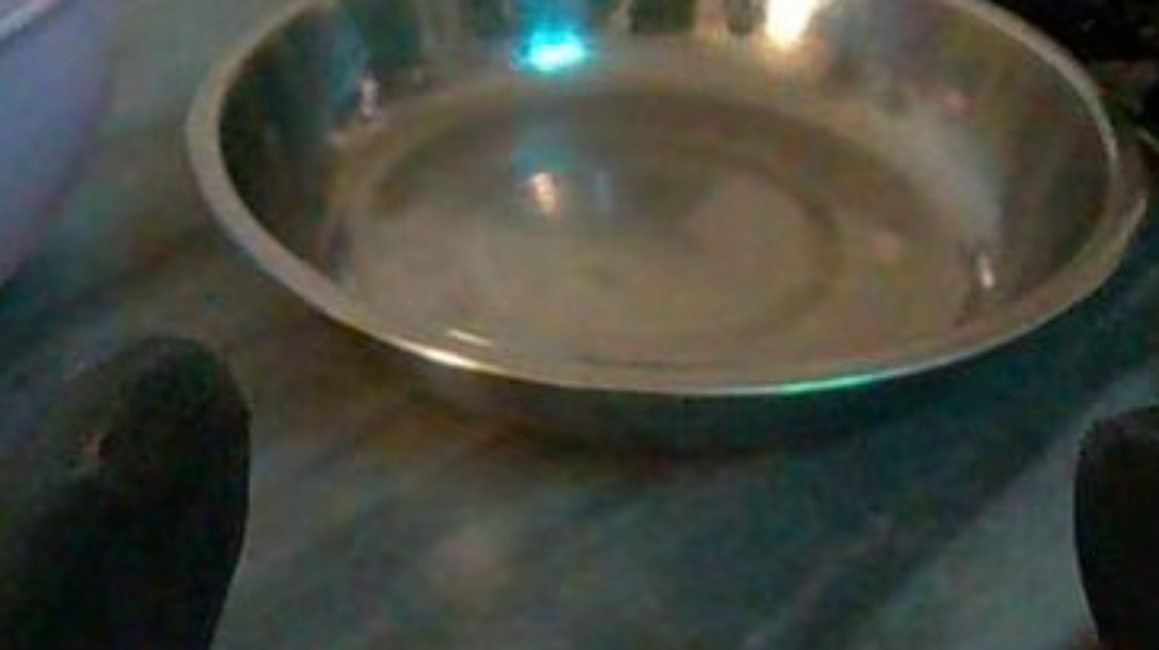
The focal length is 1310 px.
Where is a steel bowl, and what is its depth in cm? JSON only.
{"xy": [657, 177], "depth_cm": 25.2}
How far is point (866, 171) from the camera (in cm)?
25.3
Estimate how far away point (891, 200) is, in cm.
24.5
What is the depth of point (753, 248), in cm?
23.7
